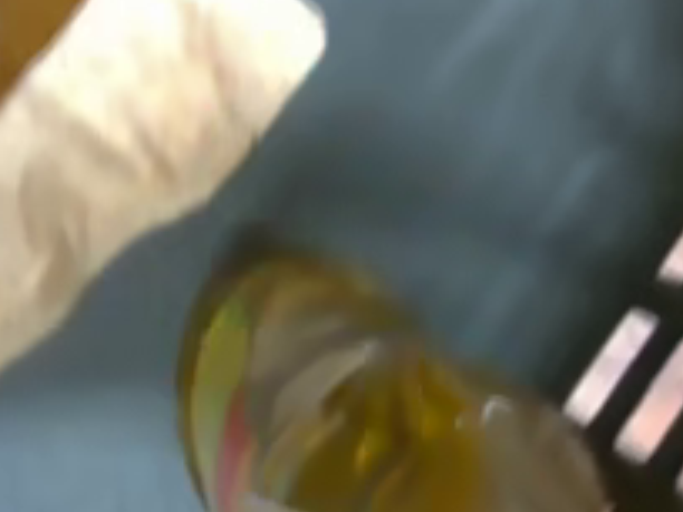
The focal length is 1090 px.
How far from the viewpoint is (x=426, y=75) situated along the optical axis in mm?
239

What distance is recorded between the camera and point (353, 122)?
0.778 ft

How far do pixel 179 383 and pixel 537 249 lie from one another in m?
0.084

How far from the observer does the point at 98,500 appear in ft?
0.770

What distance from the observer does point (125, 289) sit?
23.1cm

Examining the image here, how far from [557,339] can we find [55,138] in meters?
0.113

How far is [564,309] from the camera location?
244 mm

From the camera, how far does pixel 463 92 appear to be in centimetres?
24.1

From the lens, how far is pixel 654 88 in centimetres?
24.2

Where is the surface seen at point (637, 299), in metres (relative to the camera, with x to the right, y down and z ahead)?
(0.065, 0.010, 0.232)

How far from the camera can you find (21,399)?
0.754ft

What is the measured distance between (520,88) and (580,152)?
20 mm

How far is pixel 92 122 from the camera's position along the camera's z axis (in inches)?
8.07

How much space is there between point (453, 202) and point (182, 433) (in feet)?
0.249

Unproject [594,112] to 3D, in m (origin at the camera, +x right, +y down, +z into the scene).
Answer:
(0.058, -0.033, 0.244)

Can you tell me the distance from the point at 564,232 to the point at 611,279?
0.051ft

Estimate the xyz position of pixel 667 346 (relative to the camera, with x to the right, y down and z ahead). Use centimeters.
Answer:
(6.6, 1.8, 21.3)

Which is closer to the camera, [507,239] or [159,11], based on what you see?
[159,11]

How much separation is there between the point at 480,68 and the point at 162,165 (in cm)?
7.2
